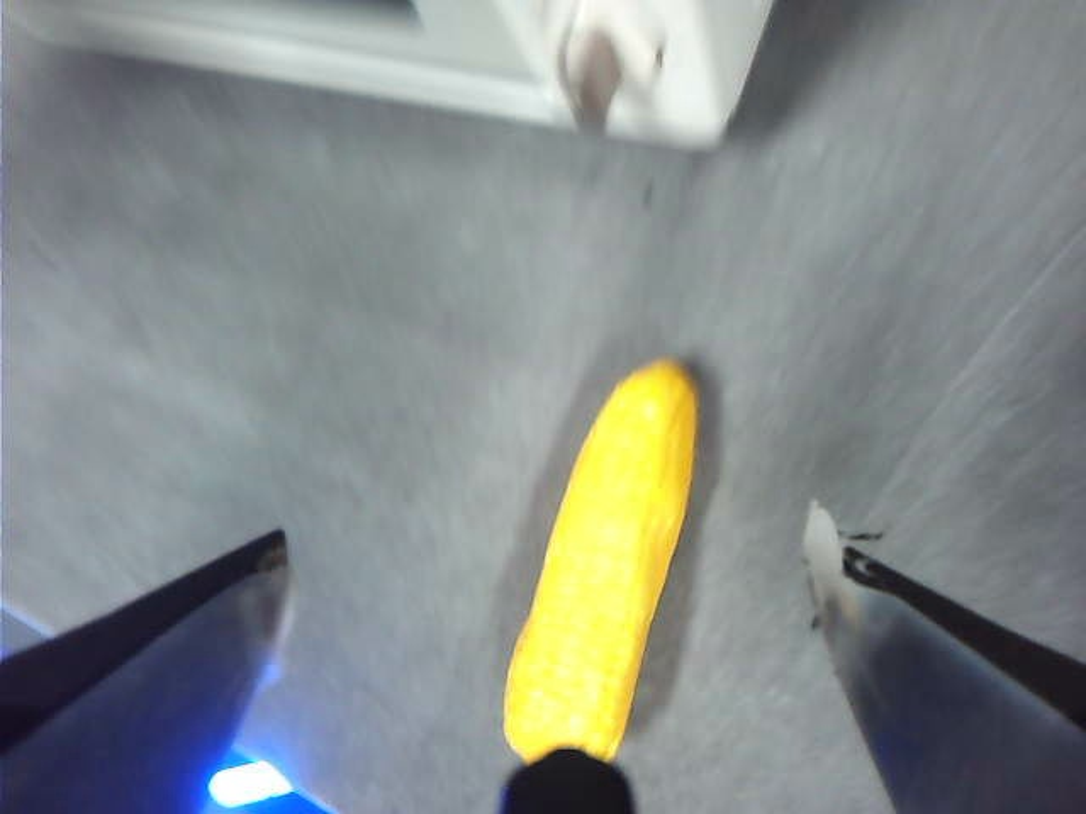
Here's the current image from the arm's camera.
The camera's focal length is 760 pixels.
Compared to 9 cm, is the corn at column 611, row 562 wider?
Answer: No
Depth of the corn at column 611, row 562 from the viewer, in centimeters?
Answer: 23.9
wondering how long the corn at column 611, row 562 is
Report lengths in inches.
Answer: 5.1
